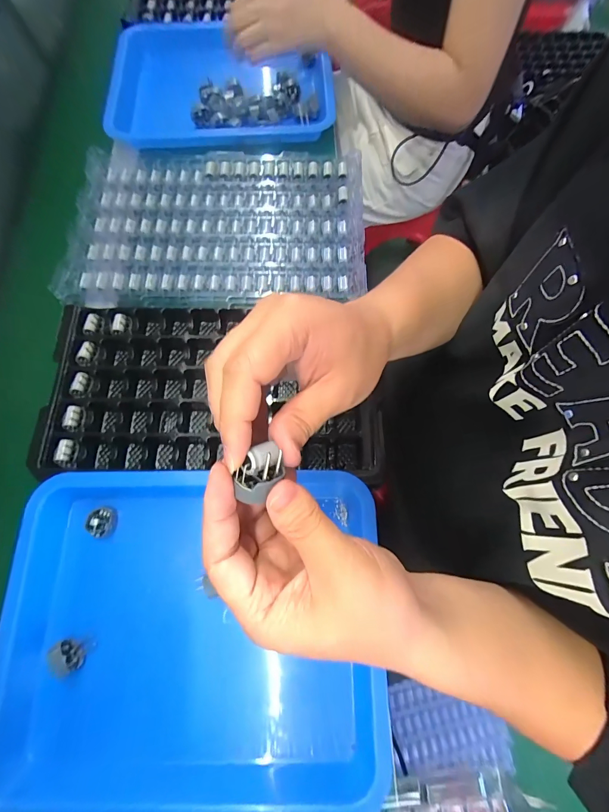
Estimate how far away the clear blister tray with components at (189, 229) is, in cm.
44.0
